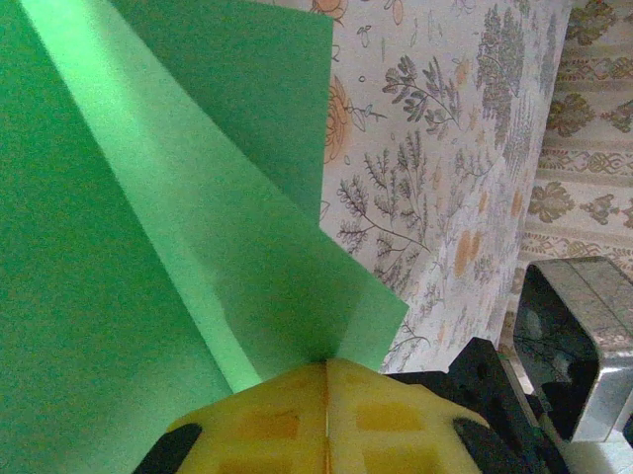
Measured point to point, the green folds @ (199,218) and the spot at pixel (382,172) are 11 centimeters apart.
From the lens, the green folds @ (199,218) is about 7 centimeters away.
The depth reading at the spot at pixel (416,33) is 17 centimeters.
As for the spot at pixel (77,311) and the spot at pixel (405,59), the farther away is the spot at pixel (405,59).
